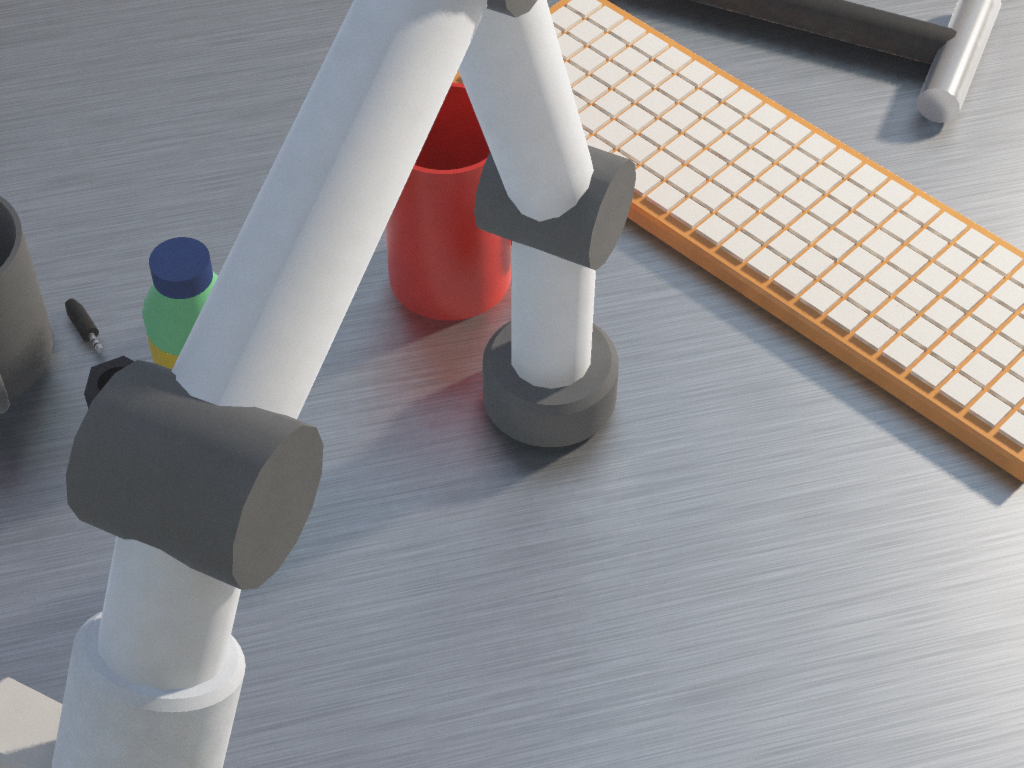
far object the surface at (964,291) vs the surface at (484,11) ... The surface at (964,291)
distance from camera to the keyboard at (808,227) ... 105.4 cm
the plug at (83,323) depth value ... 101.6 cm
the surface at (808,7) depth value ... 116.9 cm
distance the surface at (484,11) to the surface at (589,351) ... 33.4 cm
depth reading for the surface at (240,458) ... 54.6 cm
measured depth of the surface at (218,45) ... 117.8 cm
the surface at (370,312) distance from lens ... 103.5 cm
